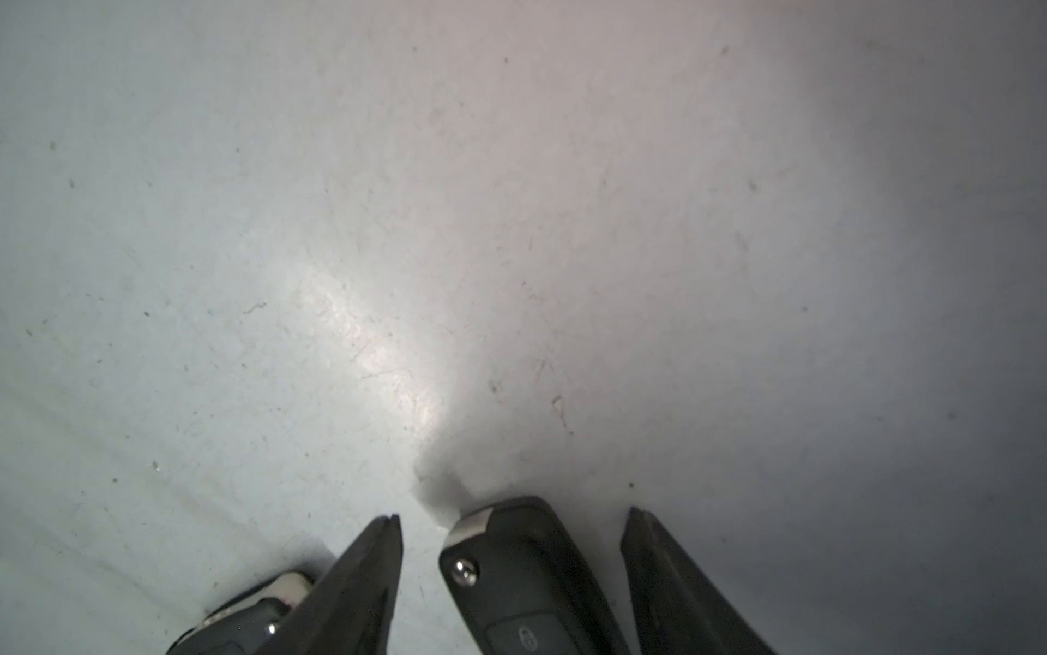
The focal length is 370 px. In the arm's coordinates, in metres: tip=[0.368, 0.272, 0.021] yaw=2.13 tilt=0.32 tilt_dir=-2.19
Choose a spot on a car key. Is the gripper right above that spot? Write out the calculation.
Car key: at (509, 566)
Spot straight below the gripper: (511, 536)
Error right in the picture ≈ 0.000 m
Error up in the picture ≈ -0.001 m
Picture right, in the arm's axes = (cos(yaw), sin(yaw)) = (cos(2.13), sin(2.13)) = (-0.531, 0.848)
Picture up, in the arm's axes = (-sin(yaw), cos(yaw)) = (-0.848, -0.531)
Move = error right × picture right + error up × picture up = 0.000 × (-0.531, 0.848) + (-0.001) × (-0.848, -0.531) = (0.001, 0.001) m
Target = tip + move = (0.368, 0.272) + (0.001, 0.001) = (0.369, 0.273) m
Length of the move = √(0.001² + 0.001²) = 0.001 m
Lined up (within 0.02 m)? 0.001 < 0.02, so yes
